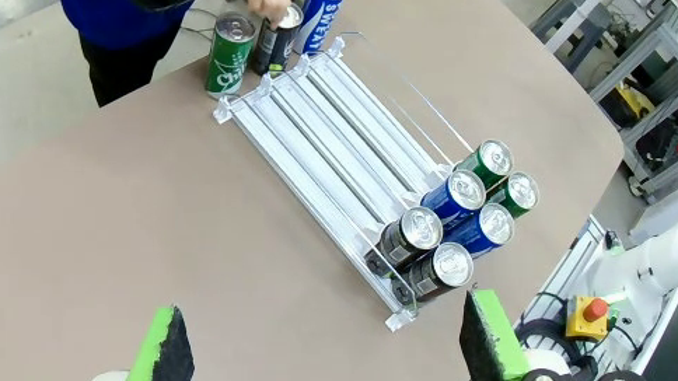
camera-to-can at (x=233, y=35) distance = 23.9 inches
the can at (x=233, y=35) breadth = 1.9 inches
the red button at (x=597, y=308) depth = 30.6 inches
